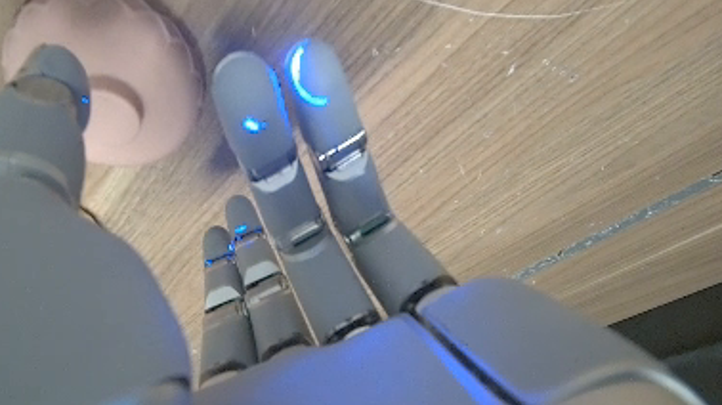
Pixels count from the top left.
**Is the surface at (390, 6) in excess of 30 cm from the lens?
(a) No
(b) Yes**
(a)

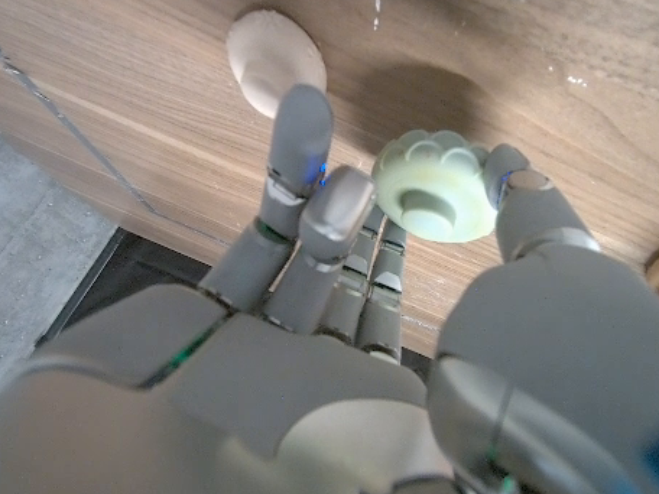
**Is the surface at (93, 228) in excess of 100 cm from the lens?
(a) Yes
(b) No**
(b)

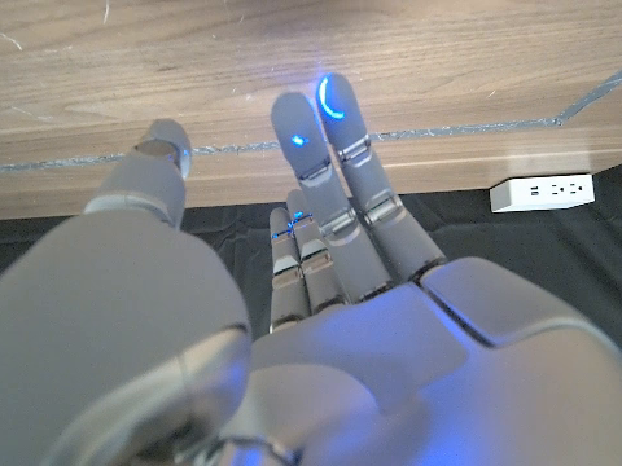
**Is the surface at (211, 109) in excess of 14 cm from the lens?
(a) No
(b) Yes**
(b)

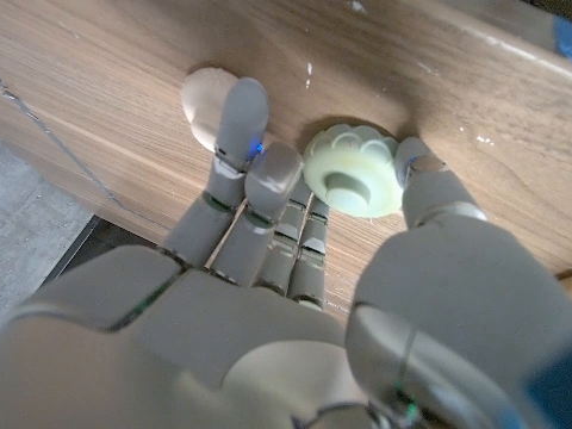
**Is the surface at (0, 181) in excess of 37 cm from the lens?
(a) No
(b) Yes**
(b)

